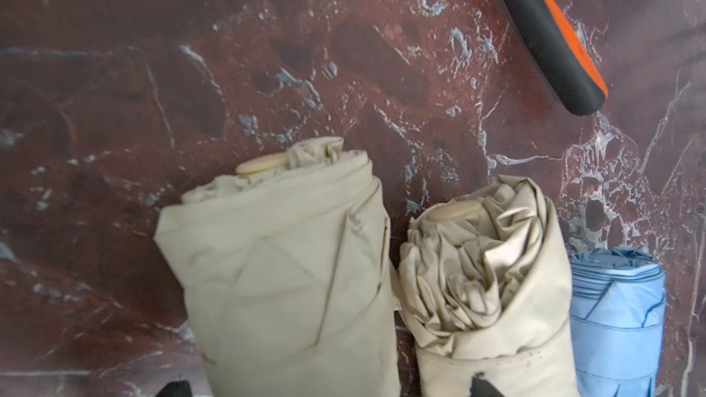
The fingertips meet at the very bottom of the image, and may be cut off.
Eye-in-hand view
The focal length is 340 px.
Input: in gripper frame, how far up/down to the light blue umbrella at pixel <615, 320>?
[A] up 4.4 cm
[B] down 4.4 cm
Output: B
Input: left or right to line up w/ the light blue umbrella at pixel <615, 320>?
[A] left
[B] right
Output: B
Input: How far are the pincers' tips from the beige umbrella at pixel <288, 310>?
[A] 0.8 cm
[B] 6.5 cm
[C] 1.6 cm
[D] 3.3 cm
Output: D
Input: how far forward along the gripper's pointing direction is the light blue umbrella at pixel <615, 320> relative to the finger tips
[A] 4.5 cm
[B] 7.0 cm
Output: B
